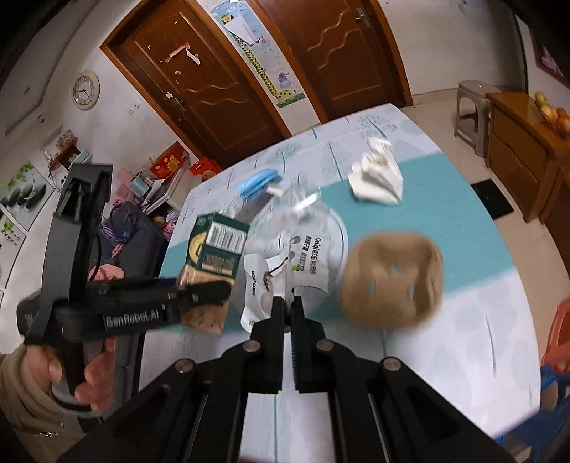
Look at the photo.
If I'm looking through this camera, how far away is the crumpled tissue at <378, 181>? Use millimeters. 255 millimeters
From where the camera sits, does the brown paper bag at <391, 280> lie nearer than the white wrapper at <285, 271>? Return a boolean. false
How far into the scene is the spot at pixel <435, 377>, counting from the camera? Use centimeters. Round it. 14 centimeters
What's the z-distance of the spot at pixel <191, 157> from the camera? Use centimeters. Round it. 192 centimeters
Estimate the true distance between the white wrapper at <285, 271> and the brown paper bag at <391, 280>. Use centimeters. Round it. 14 centimeters
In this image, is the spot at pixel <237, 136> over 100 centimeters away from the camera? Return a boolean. true
